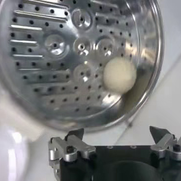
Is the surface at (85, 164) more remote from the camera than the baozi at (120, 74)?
Nope
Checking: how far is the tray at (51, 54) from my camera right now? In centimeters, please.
30.6 centimeters
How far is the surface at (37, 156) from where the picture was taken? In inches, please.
18.2 inches
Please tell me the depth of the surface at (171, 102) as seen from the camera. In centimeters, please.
52.4 centimeters
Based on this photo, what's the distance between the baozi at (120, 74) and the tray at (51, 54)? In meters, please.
0.139 meters
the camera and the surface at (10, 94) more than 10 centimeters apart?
Yep
